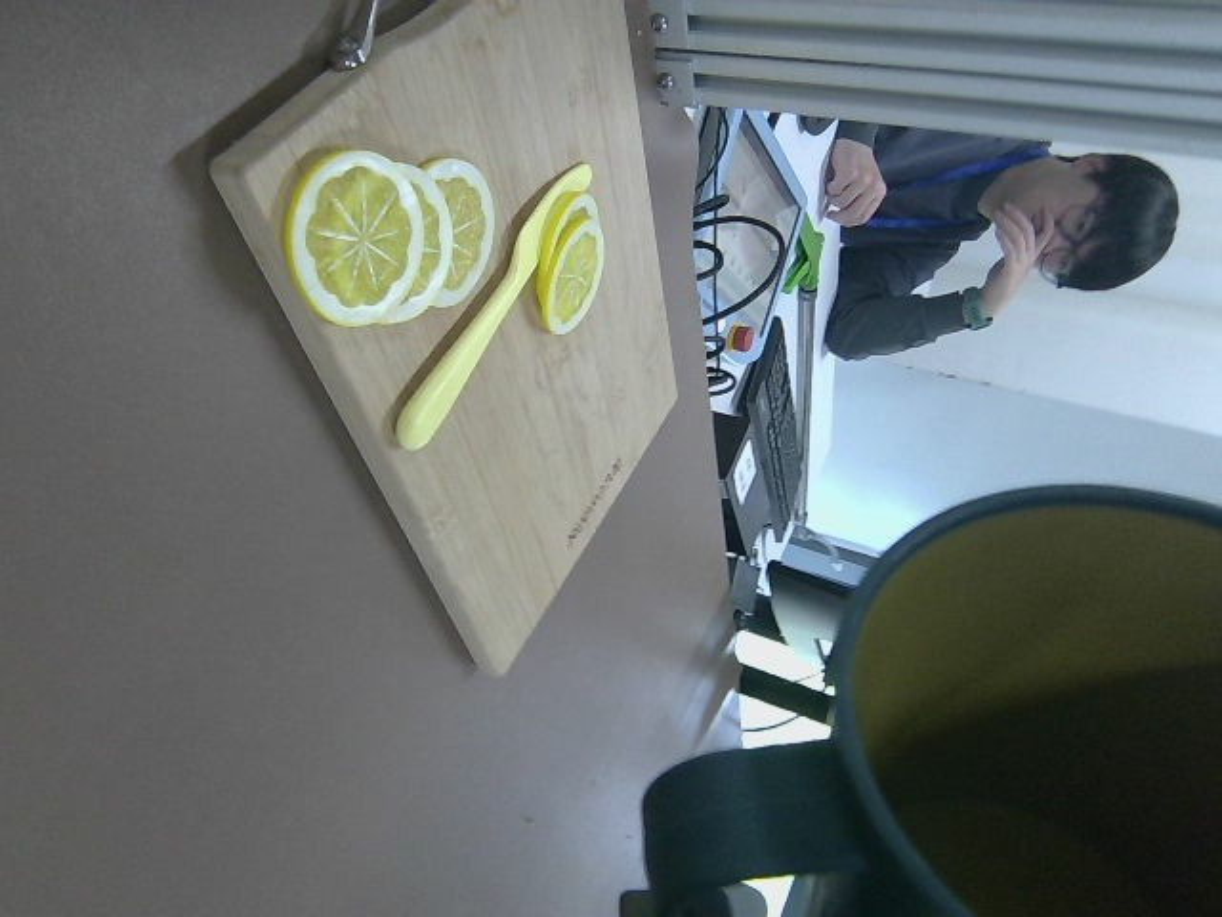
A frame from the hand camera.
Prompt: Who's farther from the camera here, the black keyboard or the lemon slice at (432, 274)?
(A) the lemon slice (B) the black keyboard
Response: B

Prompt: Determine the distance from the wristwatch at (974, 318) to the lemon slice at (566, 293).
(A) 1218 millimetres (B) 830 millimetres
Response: A

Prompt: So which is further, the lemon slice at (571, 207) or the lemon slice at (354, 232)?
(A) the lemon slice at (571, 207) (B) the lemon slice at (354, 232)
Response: A

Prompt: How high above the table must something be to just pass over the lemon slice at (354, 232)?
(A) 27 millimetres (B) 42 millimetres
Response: A

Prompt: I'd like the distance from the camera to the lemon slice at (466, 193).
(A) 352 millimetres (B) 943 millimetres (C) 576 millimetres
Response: A

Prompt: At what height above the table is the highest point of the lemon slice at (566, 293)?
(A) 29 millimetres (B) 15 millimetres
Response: A

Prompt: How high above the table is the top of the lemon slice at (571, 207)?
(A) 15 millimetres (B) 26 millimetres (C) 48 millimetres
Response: B

